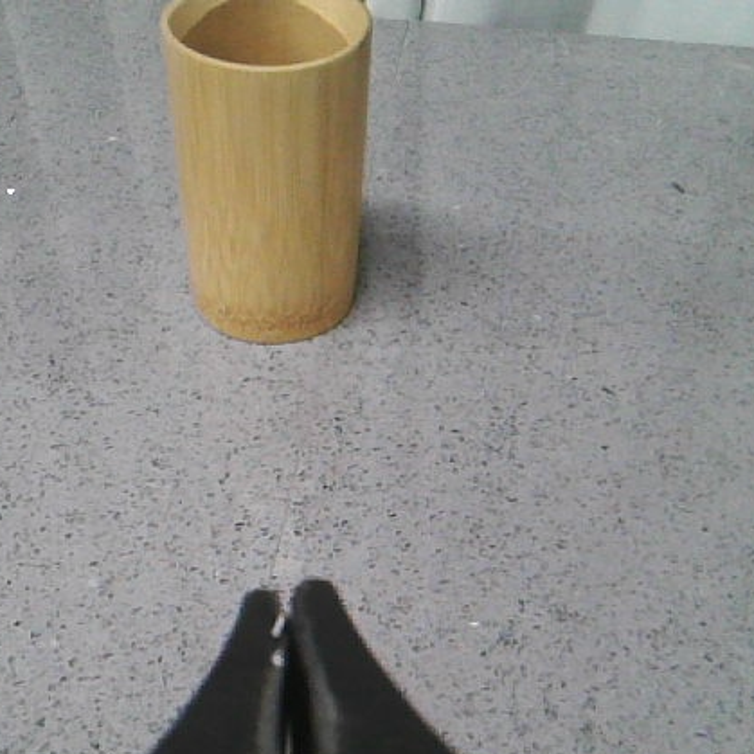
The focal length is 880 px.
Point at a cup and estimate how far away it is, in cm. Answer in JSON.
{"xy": [267, 72], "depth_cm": 30.4}
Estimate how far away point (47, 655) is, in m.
0.294
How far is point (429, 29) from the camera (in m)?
0.632
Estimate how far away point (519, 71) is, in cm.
58.8
